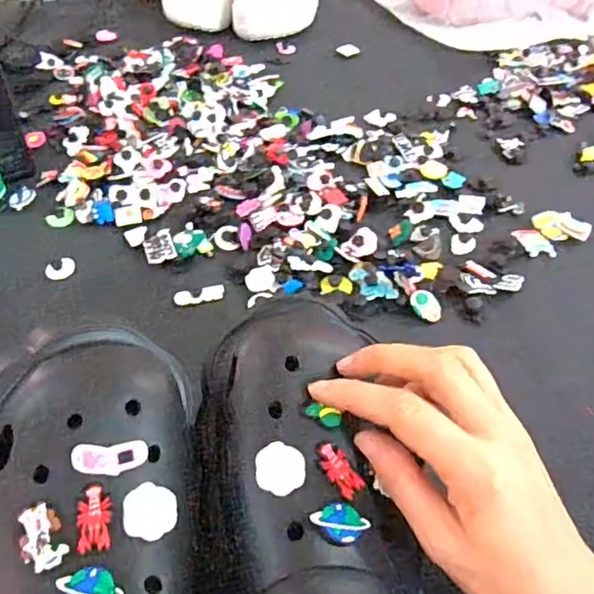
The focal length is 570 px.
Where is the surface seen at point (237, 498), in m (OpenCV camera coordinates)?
(-0.030, 0.096, 0.283)

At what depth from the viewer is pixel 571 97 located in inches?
26.98

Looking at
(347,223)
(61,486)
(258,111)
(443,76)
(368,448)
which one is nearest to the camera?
(61,486)

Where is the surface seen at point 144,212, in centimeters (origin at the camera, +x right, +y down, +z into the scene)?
(-14.9, -8.2, 54.2)

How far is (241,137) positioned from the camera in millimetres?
599

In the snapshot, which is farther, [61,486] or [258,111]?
[258,111]

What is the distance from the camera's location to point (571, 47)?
2.540ft

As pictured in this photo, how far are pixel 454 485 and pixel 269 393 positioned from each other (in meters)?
0.094

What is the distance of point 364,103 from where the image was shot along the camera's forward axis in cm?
69.2

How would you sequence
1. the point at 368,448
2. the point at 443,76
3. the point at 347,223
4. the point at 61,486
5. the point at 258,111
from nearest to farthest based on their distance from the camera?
1. the point at 61,486
2. the point at 368,448
3. the point at 347,223
4. the point at 258,111
5. the point at 443,76

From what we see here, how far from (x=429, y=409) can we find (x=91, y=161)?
0.465 m

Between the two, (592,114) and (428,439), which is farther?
(592,114)

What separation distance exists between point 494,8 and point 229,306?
60.7cm

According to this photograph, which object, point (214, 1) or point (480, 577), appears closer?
point (480, 577)

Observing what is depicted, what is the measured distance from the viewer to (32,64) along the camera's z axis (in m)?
0.725

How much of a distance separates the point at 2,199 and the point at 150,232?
0.167 m

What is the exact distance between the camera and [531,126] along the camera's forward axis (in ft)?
2.121

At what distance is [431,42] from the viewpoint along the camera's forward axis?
80.2 cm

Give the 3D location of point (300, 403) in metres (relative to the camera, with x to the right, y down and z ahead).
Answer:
(0.001, 0.053, 0.292)

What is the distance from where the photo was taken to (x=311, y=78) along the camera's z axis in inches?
28.41

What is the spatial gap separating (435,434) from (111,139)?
510 millimetres

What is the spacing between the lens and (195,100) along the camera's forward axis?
0.643m

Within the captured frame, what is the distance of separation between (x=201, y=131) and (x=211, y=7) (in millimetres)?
284
